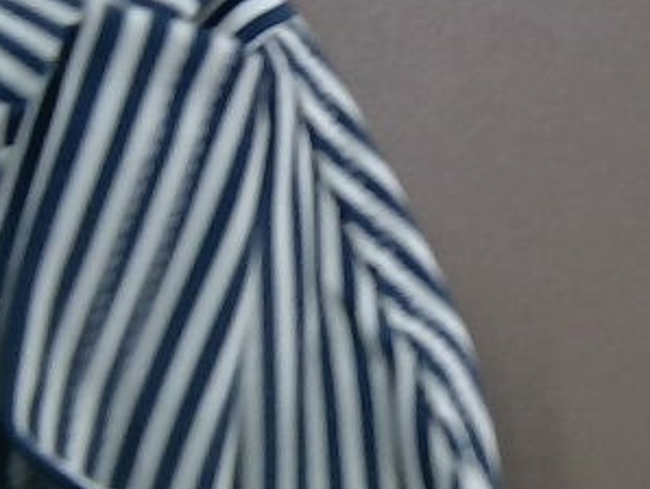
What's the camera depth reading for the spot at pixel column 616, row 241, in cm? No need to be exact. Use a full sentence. Judging by eye, the spot at pixel column 616, row 241 is 19 cm from the camera.
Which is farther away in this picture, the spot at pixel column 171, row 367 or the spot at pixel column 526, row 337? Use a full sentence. Of the spot at pixel column 171, row 367 and the spot at pixel column 526, row 337, the more remote from the camera is the spot at pixel column 526, row 337.
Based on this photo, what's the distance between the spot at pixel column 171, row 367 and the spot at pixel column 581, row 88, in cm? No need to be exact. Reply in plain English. Straight-line distance, the spot at pixel column 171, row 367 to the spot at pixel column 581, row 88: 10 cm.
